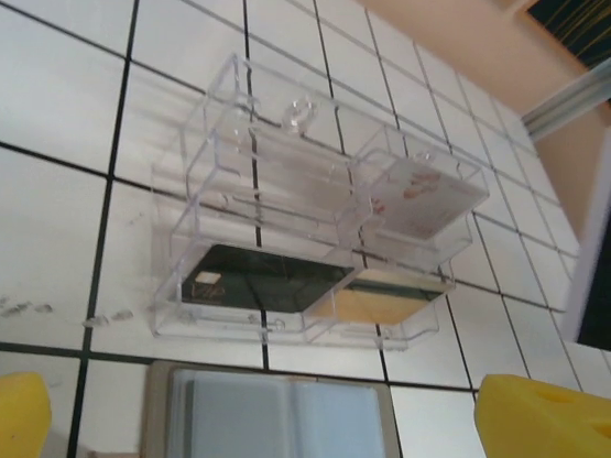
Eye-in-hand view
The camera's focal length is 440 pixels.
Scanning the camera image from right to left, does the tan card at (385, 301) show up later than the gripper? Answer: no
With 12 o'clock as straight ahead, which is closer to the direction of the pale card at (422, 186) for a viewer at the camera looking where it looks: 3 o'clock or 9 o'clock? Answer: 3 o'clock
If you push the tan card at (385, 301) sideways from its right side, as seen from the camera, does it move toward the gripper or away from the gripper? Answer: toward the gripper
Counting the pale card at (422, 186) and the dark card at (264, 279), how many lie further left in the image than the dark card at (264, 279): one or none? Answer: none
